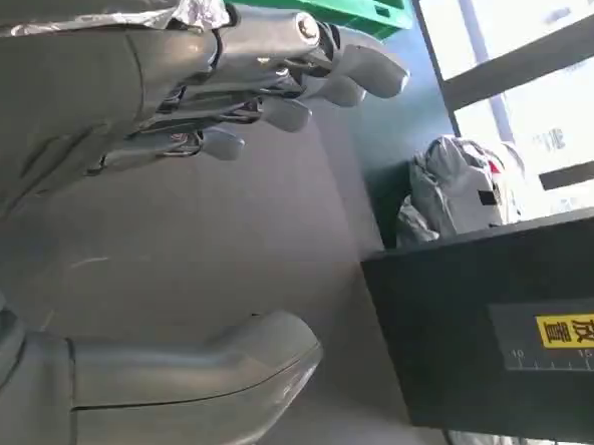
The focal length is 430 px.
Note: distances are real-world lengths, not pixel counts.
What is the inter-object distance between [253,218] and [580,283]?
0.212 metres

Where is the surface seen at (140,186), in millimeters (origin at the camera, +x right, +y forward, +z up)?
(-85, 231, 19)

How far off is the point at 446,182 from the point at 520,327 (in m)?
0.198

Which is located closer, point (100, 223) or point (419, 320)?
point (100, 223)

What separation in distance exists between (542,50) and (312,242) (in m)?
2.070

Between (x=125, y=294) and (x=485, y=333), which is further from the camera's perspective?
(x=485, y=333)

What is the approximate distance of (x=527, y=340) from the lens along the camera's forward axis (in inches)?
11.76

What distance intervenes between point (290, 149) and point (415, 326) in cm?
17.6

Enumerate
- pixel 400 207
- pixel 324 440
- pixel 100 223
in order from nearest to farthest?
pixel 100 223, pixel 324 440, pixel 400 207

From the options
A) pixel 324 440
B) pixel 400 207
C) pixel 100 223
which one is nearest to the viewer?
pixel 100 223

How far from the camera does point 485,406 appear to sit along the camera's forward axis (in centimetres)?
32.7

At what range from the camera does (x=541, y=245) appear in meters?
0.282

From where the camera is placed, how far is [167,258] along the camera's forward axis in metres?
0.232

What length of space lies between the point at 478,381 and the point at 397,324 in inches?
2.86

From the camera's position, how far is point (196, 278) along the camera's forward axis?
0.243 meters

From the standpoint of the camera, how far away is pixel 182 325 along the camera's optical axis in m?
0.228

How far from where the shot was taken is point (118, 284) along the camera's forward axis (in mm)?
208

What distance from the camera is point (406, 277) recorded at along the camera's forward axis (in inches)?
13.76

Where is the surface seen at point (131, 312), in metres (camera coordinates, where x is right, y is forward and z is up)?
(-0.082, 0.209, -0.044)

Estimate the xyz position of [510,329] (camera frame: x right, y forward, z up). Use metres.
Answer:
(0.150, 0.305, -0.076)

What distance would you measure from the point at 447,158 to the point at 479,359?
221 millimetres

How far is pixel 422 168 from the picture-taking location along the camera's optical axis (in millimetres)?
483

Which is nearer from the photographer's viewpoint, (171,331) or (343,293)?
(171,331)
